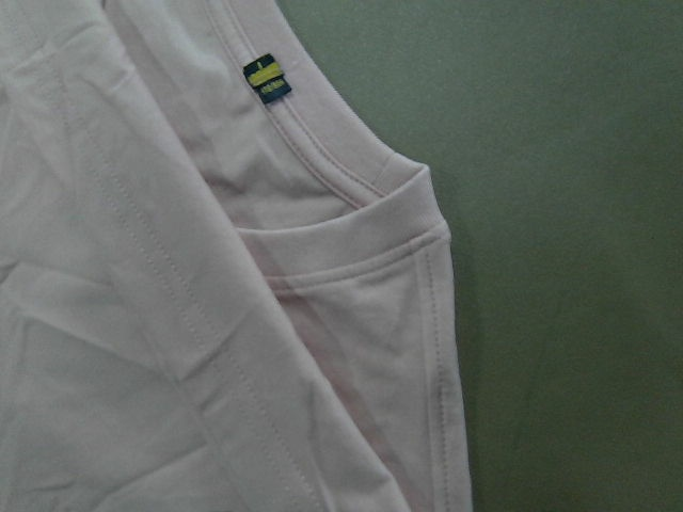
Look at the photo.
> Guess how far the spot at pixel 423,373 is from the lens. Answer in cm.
The depth is 15.8 cm.
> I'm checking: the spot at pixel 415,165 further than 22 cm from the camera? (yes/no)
no
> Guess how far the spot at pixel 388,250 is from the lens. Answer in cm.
It's about 16.3 cm away.
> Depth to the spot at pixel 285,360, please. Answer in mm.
About 164 mm.
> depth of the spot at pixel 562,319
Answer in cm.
That's 15.6 cm.
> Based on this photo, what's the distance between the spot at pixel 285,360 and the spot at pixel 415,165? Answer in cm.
Estimated: 7.8 cm.
